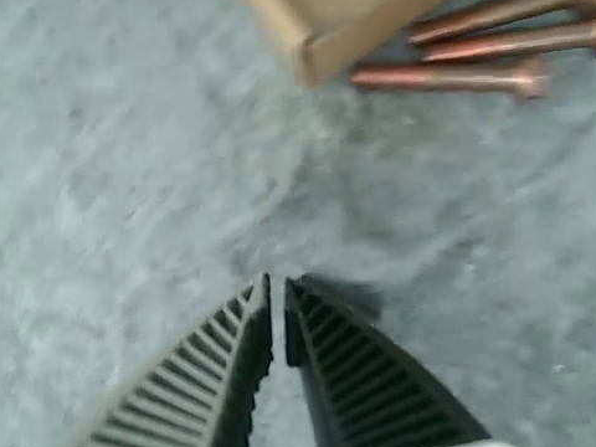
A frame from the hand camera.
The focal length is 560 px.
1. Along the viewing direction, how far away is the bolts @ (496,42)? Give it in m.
0.221 metres or so.
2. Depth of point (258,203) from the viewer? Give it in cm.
Roughly 23.7 centimetres.
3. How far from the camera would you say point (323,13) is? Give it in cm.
Its depth is about 24.1 centimetres.
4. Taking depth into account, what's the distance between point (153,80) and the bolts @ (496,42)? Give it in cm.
Somewhere around 14.8 centimetres.
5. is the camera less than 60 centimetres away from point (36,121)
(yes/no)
yes
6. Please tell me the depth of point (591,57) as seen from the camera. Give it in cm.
It's about 21.5 centimetres away.
